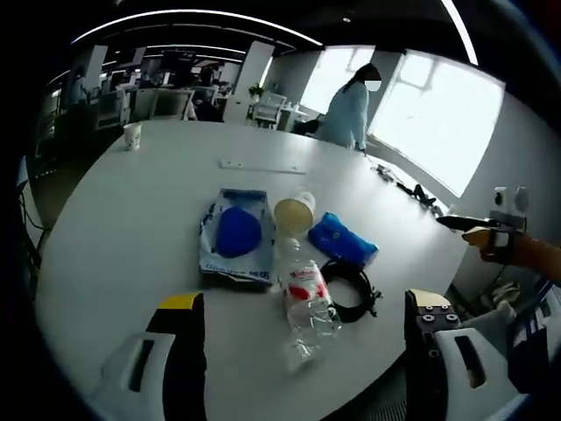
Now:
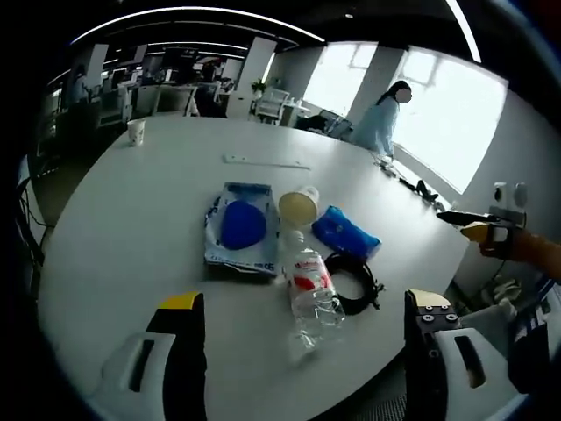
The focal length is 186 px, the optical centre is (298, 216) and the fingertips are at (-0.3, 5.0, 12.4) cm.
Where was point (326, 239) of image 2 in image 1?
[322, 246]
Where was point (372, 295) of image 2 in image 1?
[370, 302]
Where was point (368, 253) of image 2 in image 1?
[365, 259]
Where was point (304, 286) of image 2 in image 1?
[299, 295]
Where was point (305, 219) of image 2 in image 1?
[301, 227]
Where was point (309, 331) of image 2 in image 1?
[305, 340]
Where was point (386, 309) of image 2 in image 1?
[383, 316]
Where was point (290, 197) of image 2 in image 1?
[286, 204]
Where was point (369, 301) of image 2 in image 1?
[366, 308]
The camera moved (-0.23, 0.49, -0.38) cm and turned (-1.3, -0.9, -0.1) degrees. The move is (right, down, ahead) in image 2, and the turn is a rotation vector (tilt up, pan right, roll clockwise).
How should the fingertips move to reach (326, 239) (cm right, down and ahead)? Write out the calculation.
Match in image 1: (322, 246)
Lens distortion: small
Without the rotation = (322, 246) rotated by (1.3, 0.9, 0.1) degrees = (325, 242)
Disparity in y = 242 - 239 = 3 px, too small to triangulate
Depth: about 35.7 cm
Right of the camera: about 5.5 cm
Down from the camera: about 4.3 cm
Offset = (right, down, depth) - fingertips = (5.5, 4.3, 35.7) - (-0.3, 5.0, 12.4) = (5.8, -0.7, 23.3) cm
Between the fingers? no
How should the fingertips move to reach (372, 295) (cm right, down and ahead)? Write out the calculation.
Match in image 1: (370, 302)
Lens distortion: too large to triangulate
Depth: about 26.9 cm
Right of the camera: about 12.3 cm
Down from the camera: about 12.9 cm
Offset = (right, down, depth) - fingertips = (12.3, 12.9, 26.9) - (-0.3, 5.0, 12.4) = (12.6, 7.9, 14.5) cm
Between the fingers? no
